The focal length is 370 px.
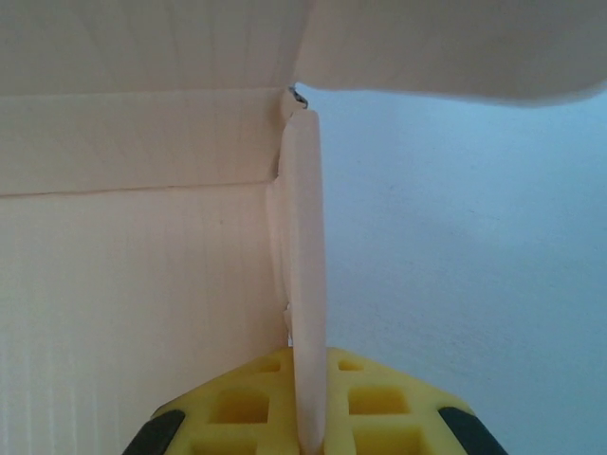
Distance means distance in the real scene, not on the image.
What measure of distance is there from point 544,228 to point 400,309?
0.054m

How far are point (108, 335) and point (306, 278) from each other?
0.286ft

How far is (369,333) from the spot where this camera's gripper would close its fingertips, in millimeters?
28

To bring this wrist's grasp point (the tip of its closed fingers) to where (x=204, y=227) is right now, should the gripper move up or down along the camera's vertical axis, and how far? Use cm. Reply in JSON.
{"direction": "up", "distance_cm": 3.5}

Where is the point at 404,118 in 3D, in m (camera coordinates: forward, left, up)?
(0.129, -0.034, 0.038)

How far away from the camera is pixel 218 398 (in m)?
0.068

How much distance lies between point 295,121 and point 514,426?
108 millimetres

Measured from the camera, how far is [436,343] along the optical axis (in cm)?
11.3

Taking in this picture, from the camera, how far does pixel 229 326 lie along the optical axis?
117 mm

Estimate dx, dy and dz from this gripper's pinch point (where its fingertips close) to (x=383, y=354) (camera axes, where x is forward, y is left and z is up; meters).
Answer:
(0.020, -0.023, -0.003)

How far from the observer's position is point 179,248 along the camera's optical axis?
120mm

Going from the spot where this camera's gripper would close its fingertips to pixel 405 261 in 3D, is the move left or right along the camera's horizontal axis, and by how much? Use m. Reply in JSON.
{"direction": "right", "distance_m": 0.031}

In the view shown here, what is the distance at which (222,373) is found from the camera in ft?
0.375

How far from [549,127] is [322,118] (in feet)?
0.255

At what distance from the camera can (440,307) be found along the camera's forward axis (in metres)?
0.115

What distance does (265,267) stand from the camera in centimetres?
12.0

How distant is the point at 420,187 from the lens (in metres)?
0.123

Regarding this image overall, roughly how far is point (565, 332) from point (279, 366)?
0.091m

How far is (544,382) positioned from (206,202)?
0.118 meters

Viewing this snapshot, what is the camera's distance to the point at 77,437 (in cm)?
11.0

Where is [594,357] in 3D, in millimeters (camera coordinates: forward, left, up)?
(110, -87, -39)

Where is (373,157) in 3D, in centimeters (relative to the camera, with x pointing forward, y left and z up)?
(12.6, -2.3, 2.3)
